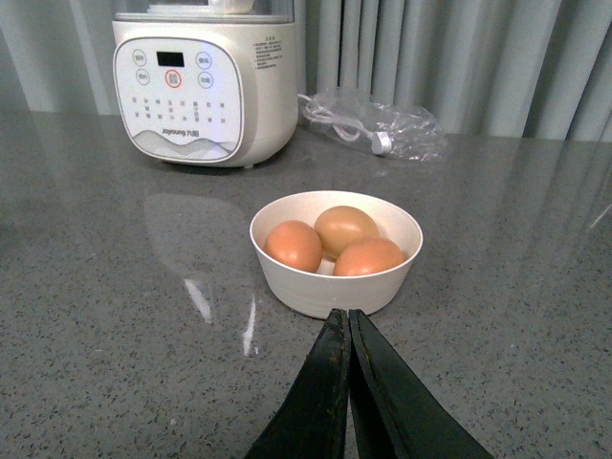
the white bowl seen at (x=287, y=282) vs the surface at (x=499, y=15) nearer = the white bowl seen at (x=287, y=282)
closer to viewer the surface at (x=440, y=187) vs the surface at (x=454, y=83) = the surface at (x=440, y=187)
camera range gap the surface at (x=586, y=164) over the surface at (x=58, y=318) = 287 millimetres
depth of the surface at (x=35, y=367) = 215 millimetres
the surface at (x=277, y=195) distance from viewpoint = 423 millimetres
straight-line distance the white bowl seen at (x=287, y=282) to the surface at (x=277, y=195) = 203 millimetres
